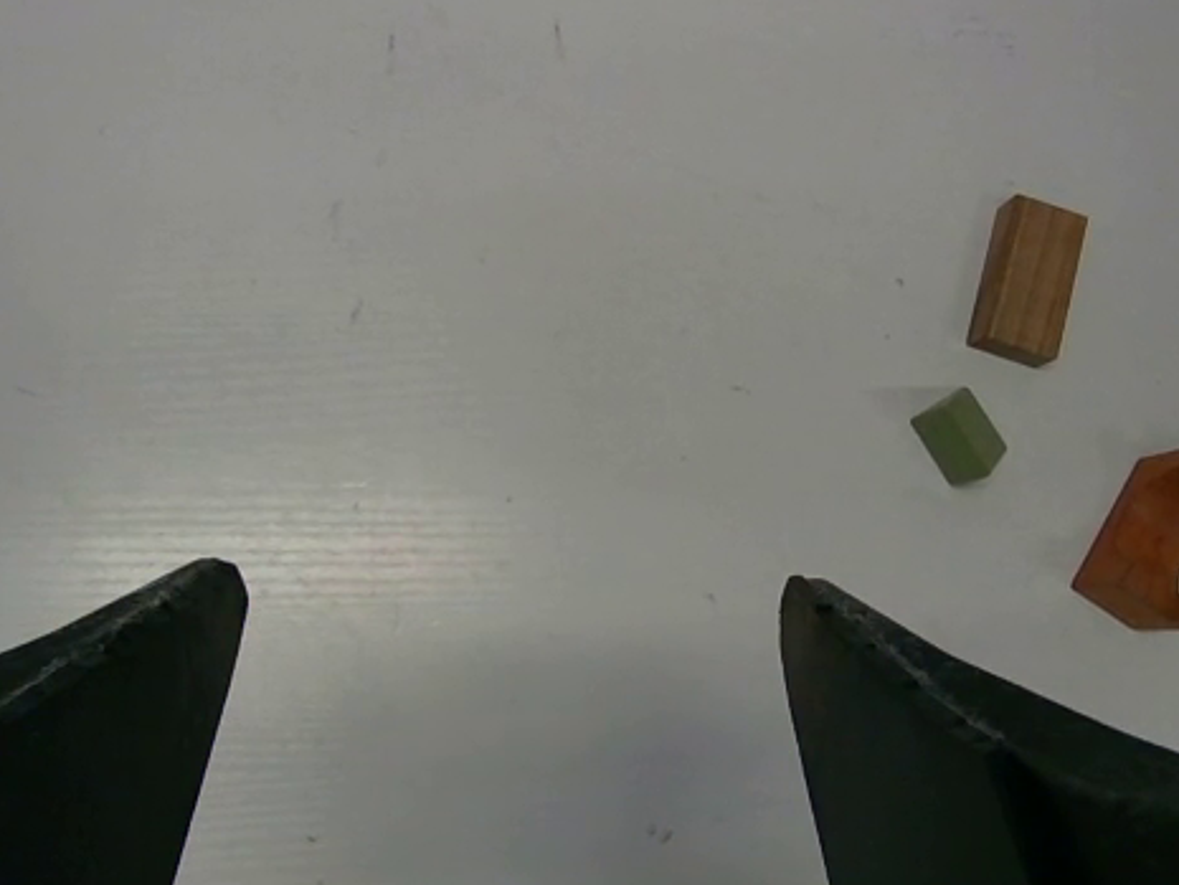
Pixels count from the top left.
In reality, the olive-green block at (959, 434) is 1.0 in wide.
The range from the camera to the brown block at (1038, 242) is 14.7 in.
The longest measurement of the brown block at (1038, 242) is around 2.5 in.
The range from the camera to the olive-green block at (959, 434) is 14.3 in.
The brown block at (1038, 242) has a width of 1.3 in.
